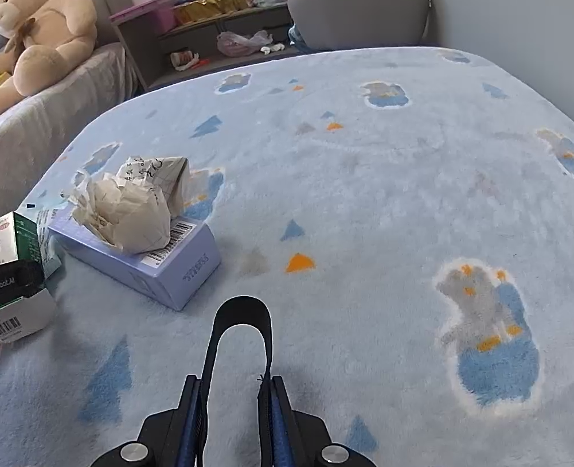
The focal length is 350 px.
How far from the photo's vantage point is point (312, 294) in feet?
0.594

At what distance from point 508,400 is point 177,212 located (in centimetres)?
19.8

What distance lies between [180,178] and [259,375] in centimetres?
11.4

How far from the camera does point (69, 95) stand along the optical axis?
994 mm

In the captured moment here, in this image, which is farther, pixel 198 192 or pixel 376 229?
pixel 198 192

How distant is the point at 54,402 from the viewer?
0.151 m

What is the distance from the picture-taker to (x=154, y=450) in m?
0.068

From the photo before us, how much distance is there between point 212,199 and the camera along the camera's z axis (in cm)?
26.3

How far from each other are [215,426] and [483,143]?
29.5 cm

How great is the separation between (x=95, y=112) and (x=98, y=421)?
129.8cm

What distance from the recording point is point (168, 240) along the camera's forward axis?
180 millimetres

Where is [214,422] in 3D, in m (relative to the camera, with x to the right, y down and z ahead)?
(-0.030, 0.082, 0.136)

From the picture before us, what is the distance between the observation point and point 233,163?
0.299m

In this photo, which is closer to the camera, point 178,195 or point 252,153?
point 178,195

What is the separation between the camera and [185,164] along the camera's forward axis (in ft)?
0.606

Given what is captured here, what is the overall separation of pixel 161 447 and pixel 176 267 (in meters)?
0.117

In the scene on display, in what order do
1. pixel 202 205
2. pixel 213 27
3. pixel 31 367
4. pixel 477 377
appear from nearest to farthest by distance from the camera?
pixel 477 377 < pixel 31 367 < pixel 202 205 < pixel 213 27

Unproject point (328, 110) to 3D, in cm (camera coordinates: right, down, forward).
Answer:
(4.5, -12.9, 35.1)

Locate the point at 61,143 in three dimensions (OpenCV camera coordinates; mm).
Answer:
(-699, -325, 941)

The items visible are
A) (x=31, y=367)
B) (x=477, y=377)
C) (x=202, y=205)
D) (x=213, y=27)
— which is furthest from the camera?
(x=213, y=27)

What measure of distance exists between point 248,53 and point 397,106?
106.1cm

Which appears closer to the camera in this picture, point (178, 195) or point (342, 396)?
point (342, 396)

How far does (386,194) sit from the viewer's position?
0.765 ft
